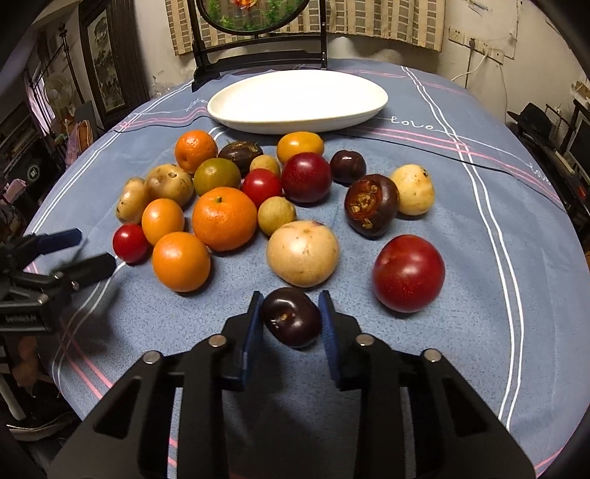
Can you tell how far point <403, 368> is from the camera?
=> About 6.5 centimetres from the camera.
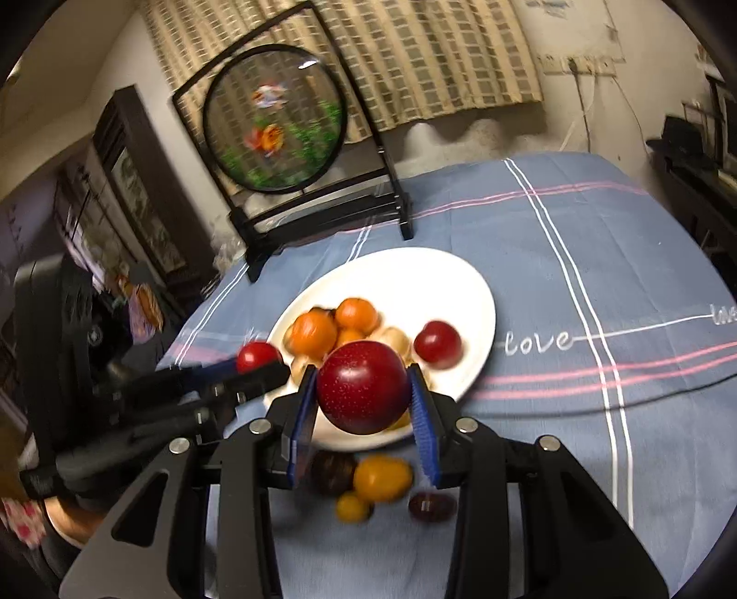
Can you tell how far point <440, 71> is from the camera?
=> About 67.8 centimetres from the camera.
